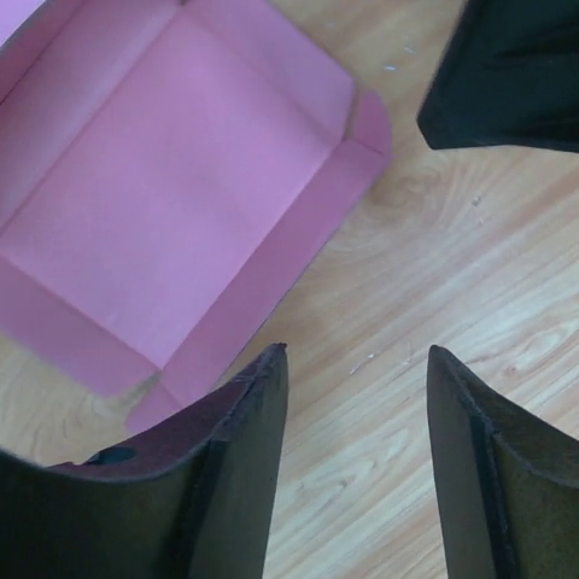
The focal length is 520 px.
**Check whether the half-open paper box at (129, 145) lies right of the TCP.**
No

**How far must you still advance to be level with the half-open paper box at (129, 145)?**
Roughly 8.8 centimetres ahead of the tips.

